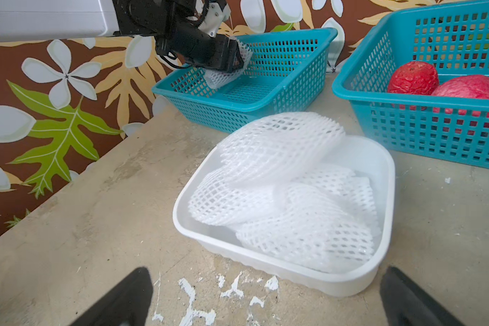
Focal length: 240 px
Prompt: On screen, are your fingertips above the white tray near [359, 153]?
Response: No.

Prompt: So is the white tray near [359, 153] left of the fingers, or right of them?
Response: right

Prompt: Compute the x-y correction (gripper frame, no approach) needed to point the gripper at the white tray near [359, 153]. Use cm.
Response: You'd move 11.2 cm right and 4.9 cm down.

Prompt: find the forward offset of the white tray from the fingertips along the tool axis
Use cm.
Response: About 19.2 cm along the axis.

